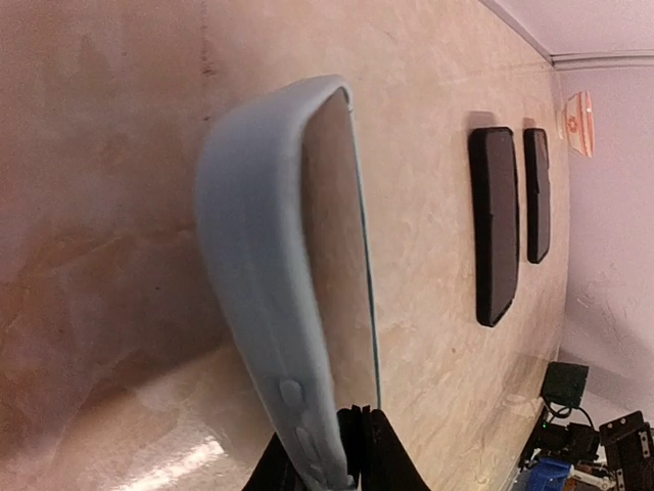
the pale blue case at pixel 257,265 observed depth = 55 millimeters
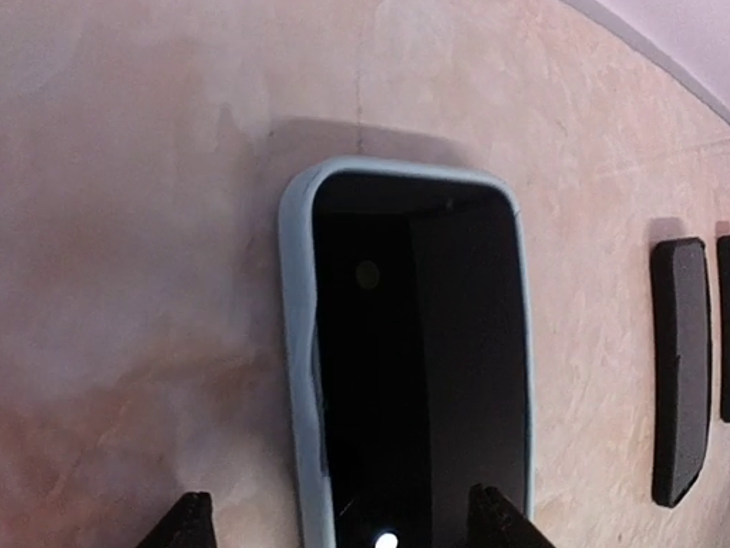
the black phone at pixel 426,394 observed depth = 120 millimeters
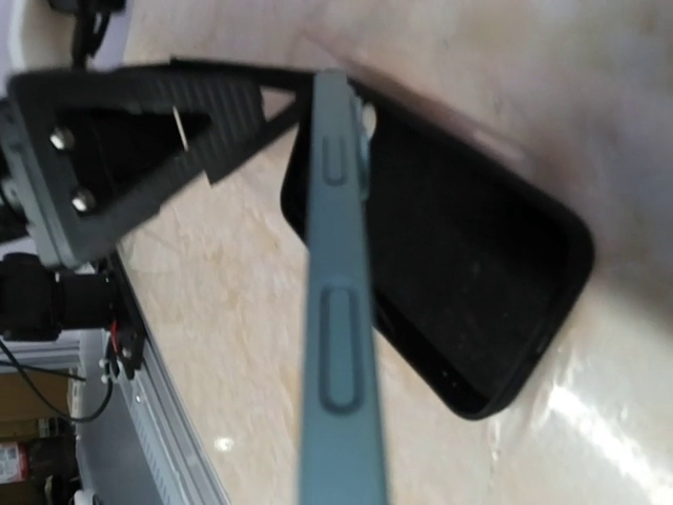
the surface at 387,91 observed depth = 214 millimeters
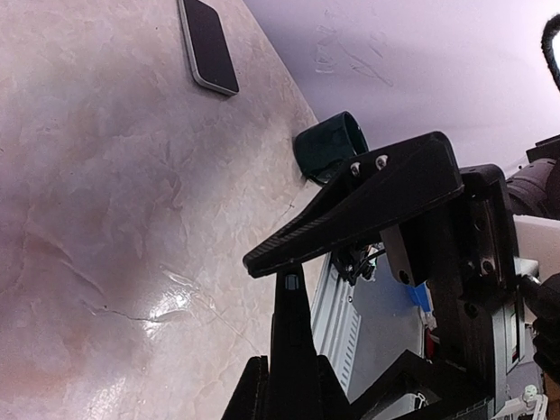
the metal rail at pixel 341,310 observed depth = 431 millimeters
